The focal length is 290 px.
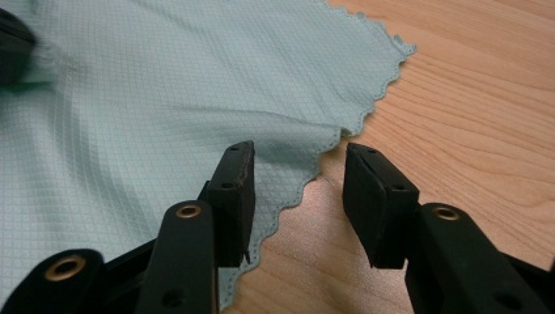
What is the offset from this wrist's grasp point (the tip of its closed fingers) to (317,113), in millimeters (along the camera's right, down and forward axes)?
(10, -26, 18)

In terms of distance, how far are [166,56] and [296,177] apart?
0.327ft

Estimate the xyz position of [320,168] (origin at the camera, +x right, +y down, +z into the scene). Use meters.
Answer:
(0.016, 0.004, 0.103)

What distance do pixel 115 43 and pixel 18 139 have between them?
0.068 meters

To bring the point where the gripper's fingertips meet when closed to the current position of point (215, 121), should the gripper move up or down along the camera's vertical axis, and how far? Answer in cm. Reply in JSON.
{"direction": "up", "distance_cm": 2.0}

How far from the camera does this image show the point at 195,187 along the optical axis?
0.319 ft

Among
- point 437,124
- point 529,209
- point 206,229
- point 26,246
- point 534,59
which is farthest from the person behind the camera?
point 534,59

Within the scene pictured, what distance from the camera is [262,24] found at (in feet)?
0.537

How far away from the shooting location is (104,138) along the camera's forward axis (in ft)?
0.356

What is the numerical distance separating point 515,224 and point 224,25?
166mm

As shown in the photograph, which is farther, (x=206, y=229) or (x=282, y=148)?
(x=282, y=148)

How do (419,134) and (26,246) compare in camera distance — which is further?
(419,134)

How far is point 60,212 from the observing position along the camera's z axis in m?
0.090

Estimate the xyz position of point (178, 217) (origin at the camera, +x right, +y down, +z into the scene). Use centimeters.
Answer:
(-2.2, 1.4, 6.4)

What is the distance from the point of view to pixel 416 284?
0.208 ft

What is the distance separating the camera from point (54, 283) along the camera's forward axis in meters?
0.050

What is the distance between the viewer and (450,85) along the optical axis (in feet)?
0.462

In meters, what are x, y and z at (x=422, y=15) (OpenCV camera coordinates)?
(0.087, -0.086, 0.170)

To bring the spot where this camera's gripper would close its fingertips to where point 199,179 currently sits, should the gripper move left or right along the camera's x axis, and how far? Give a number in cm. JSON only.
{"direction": "left", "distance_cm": 3.6}

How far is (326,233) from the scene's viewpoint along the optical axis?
103mm

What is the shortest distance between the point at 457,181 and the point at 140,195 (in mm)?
120

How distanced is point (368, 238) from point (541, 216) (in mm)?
81

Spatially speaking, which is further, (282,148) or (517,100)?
(517,100)

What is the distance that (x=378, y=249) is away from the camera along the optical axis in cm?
7.2

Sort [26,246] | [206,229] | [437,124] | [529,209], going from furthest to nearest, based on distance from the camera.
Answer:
[437,124] > [529,209] > [26,246] > [206,229]

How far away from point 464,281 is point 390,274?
0.171 ft

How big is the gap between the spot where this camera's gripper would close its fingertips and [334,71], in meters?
0.063
